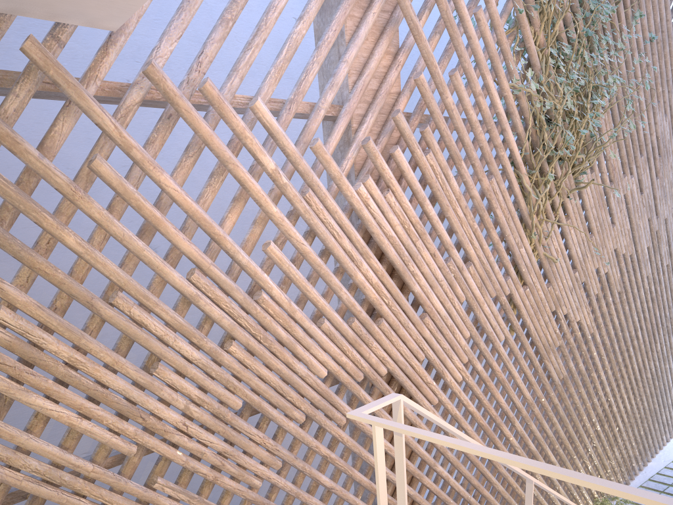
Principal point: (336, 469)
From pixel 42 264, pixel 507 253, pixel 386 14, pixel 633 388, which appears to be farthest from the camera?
pixel 633 388

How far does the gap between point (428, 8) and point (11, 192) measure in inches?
58.5

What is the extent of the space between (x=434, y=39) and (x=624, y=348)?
2.53 meters

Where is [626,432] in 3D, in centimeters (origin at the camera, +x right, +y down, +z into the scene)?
(224, -29, 417)

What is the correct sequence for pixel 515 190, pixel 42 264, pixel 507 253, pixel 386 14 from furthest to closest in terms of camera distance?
pixel 507 253, pixel 515 190, pixel 386 14, pixel 42 264

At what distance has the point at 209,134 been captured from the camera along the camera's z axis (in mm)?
1219

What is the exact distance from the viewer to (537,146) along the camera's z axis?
2.26 metres

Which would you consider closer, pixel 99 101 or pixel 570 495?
pixel 99 101

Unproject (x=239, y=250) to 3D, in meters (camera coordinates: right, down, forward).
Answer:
(-0.24, -0.54, 1.34)

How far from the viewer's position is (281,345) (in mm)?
1513

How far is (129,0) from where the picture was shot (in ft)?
3.11

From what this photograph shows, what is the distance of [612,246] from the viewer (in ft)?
10.1

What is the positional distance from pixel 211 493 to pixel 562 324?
2.22 m

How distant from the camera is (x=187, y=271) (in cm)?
288

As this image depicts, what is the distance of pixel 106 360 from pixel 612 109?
2893 mm

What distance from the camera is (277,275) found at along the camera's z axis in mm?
3239

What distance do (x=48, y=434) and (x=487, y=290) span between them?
2.16m

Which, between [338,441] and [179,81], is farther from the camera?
[179,81]

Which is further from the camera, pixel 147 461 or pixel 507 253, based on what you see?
pixel 147 461

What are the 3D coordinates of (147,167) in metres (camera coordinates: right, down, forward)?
(-0.40, -0.64, 1.14)

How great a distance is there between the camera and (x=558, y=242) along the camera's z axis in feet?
8.52

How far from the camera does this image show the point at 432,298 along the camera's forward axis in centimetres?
196

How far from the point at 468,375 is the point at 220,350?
1223 millimetres
